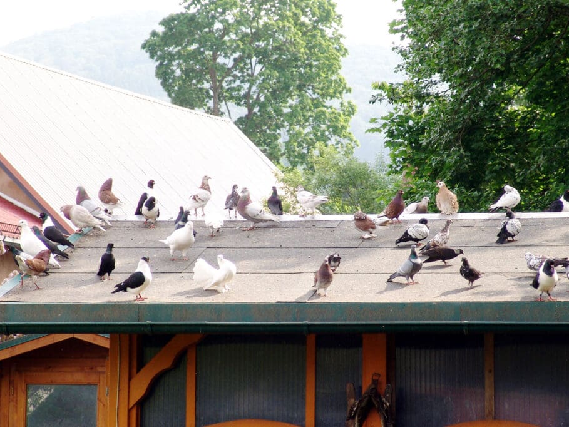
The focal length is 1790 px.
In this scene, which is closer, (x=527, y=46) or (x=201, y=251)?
(x=201, y=251)

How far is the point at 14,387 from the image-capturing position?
2257cm

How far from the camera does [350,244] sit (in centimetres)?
1853

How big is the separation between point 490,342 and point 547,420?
85 cm

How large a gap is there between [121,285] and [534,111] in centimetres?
3259

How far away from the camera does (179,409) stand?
16443 millimetres

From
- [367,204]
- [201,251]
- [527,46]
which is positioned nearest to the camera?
[201,251]

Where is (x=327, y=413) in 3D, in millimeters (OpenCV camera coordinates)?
(383, 1775, 15889)

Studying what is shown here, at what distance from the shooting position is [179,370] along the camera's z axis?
16.5 meters

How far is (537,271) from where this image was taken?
15378 mm

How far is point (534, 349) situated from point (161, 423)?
3.54m

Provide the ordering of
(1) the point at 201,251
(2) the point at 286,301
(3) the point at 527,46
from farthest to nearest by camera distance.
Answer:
(3) the point at 527,46 > (1) the point at 201,251 > (2) the point at 286,301

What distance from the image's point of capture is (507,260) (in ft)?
55.1

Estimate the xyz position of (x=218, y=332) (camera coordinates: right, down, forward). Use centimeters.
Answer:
(-53, 96, 1450)

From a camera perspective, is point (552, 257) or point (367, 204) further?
point (367, 204)

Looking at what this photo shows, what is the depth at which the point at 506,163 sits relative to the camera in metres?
42.8

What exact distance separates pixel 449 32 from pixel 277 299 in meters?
25.2

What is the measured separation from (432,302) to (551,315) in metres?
0.96

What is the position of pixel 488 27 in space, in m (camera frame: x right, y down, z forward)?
(4.37, -3.99, 38.35)

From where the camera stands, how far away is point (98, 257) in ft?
60.4

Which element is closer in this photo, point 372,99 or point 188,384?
point 188,384

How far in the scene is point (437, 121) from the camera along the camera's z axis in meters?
42.5

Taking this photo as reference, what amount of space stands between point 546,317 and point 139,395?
168 inches
